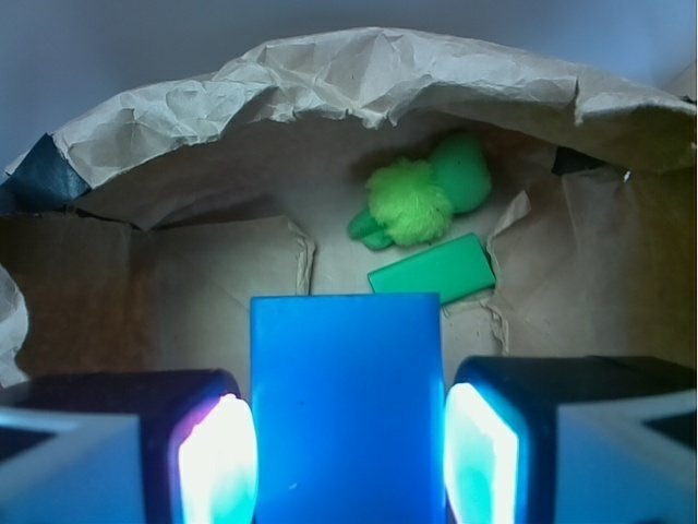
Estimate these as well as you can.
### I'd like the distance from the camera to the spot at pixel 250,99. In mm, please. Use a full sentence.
The spot at pixel 250,99 has a depth from the camera of 86 mm.

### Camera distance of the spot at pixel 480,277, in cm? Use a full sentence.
The camera sees the spot at pixel 480,277 at a depth of 18.4 cm.

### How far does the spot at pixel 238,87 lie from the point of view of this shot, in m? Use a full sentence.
From where the picture was taken, the spot at pixel 238,87 is about 0.085 m away.

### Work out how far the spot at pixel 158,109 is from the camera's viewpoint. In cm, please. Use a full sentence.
The z-distance from the camera to the spot at pixel 158,109 is 8.6 cm.

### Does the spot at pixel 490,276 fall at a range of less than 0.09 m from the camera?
nope

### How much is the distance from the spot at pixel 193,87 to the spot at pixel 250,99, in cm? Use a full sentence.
The spot at pixel 250,99 lies at a distance from the spot at pixel 193,87 of about 1.4 cm.

